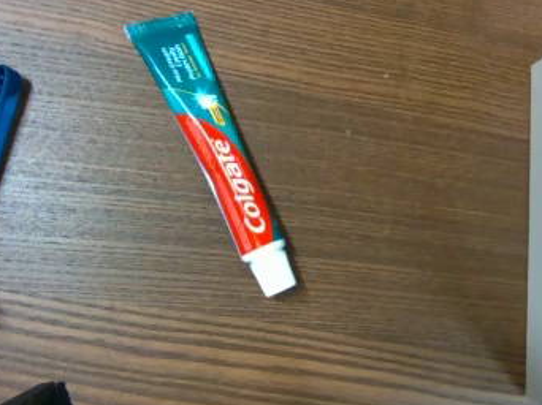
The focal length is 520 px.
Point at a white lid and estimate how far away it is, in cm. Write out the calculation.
Pixel: (268, 264)
Endpoints: (264, 252), (281, 291)
Size in the image = √((281 − 264)² + (291 − 252)²) = 43 px
Physical size ≈ 2.0 cm
Depth = focal length × physical size / size in the image = 520 × 2.0 / 43 = 24.2 cm
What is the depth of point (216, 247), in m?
0.25
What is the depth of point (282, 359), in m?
0.25
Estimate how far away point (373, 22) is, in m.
0.28
